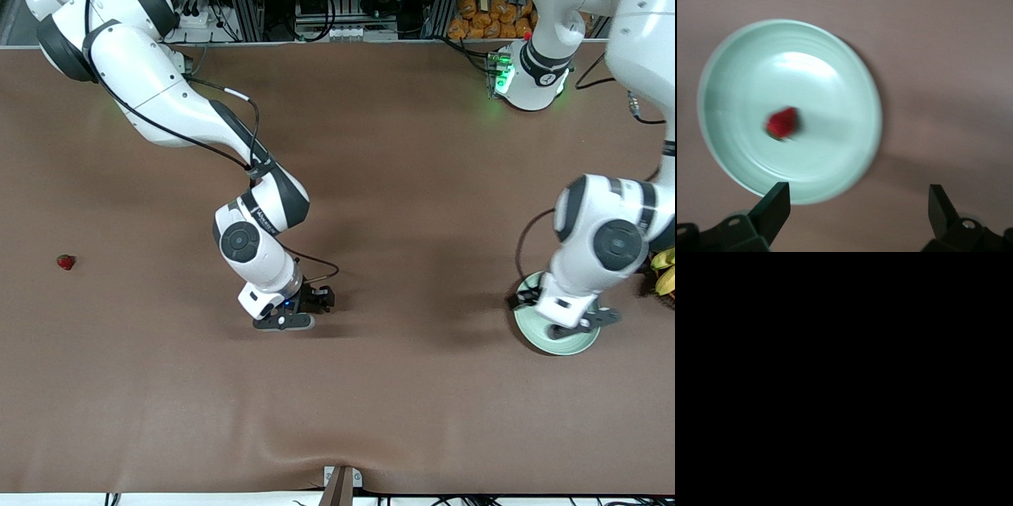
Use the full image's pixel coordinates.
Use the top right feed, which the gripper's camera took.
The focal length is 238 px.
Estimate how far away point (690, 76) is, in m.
0.281
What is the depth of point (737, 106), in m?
0.270
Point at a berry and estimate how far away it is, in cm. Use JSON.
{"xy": [782, 123], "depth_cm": 24.8}
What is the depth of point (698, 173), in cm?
30.1
